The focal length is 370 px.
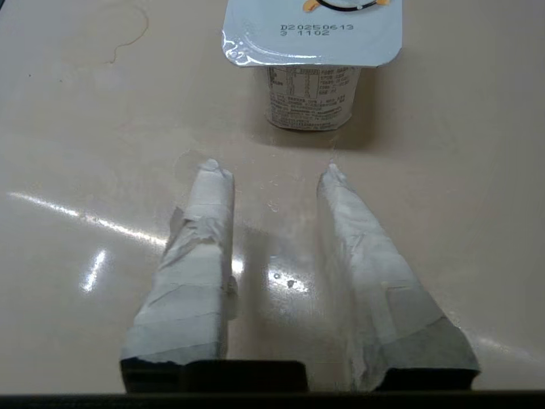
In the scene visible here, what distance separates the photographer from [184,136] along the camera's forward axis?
194 mm

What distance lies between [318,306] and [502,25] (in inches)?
6.94

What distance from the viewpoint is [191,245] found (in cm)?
9.6

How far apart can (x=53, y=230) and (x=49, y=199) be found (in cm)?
1.9

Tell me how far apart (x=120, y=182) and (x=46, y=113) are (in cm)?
6.9

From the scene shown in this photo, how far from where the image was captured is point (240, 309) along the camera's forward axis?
0.164 meters

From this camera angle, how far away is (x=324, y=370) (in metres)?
0.154

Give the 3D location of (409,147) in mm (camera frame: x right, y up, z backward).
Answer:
(66, 28, -183)

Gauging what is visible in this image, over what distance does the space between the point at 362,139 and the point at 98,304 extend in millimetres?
151

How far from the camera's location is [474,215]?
0.559ft

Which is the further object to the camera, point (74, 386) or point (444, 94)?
point (444, 94)

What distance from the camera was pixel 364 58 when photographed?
0.427ft

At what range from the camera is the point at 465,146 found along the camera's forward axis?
18.1cm

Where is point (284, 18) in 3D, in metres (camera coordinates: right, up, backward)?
(0.004, 0.070, -0.139)

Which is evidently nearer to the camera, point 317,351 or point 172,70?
point 317,351

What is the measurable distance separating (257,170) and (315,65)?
66 mm

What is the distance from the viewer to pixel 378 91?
0.638 feet

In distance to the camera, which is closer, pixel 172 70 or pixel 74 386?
pixel 74 386

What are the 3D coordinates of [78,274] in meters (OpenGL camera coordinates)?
(-0.096, -0.035, -0.173)

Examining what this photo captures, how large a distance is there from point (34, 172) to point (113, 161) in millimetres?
46

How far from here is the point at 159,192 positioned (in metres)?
0.185
